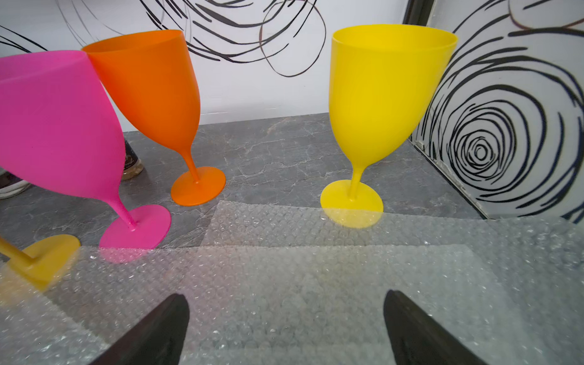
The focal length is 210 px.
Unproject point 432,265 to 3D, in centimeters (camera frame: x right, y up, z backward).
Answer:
(13.3, -7.3, -20.4)

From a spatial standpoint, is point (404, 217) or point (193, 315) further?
point (404, 217)

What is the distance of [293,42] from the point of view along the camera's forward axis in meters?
0.39

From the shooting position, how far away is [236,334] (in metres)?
0.17

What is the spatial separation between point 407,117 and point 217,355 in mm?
216

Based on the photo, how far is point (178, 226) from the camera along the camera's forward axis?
0.24 meters

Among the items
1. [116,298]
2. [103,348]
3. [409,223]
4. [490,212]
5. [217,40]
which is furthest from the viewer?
[217,40]

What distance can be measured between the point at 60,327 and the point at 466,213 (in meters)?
0.41

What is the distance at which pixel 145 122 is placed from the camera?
193 mm

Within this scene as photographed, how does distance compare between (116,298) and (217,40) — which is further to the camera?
(217,40)

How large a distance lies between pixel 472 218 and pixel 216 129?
406mm

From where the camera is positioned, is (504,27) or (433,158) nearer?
(504,27)

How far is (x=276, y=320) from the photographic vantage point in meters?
0.17

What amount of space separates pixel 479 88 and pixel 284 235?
0.33 m

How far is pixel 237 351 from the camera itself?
0.16m

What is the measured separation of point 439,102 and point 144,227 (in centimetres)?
47.7

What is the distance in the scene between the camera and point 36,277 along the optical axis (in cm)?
20.1

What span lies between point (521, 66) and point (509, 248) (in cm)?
19.2

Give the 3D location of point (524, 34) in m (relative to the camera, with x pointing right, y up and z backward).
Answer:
(0.258, 0.154, -0.241)

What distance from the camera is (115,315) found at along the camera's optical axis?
176 mm

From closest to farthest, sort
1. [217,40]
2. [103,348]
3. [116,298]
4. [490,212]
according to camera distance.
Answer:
[103,348] → [116,298] → [490,212] → [217,40]

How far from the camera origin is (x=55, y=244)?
228mm

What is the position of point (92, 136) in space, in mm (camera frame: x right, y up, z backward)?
(-147, 31, -151)
